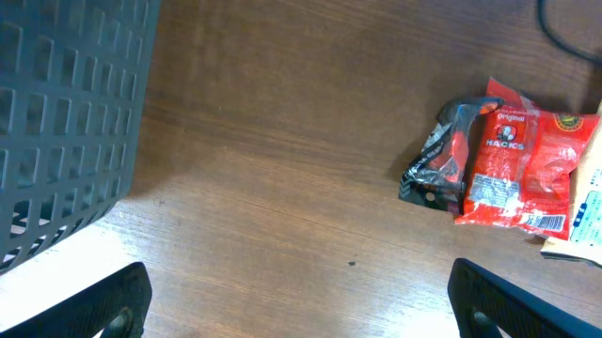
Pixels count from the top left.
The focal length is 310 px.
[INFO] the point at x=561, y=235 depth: 0.322 metres
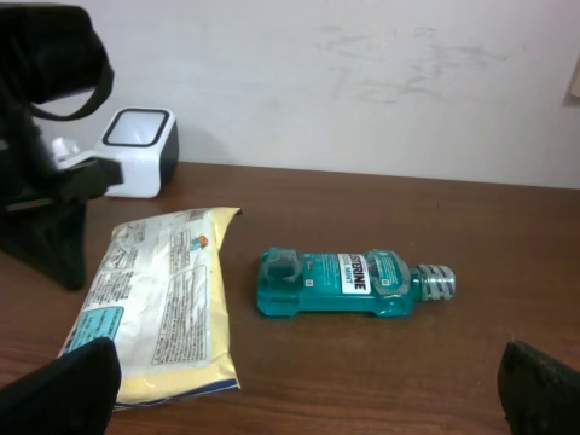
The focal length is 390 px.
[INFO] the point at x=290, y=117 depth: 0.594 metres
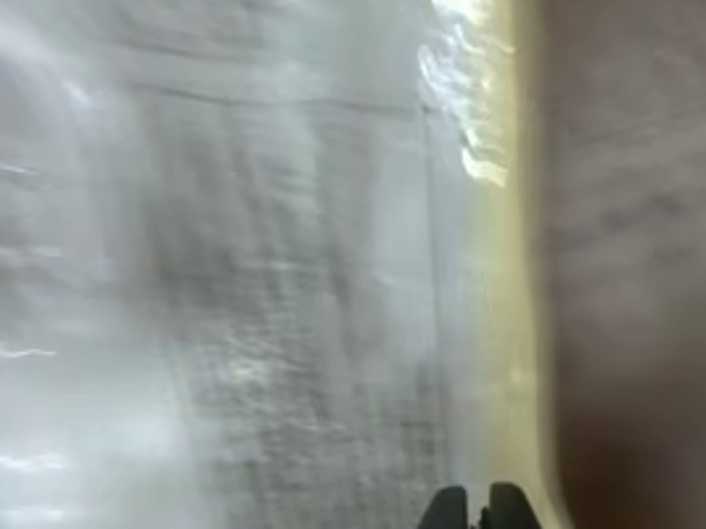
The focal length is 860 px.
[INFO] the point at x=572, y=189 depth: 0.153 metres
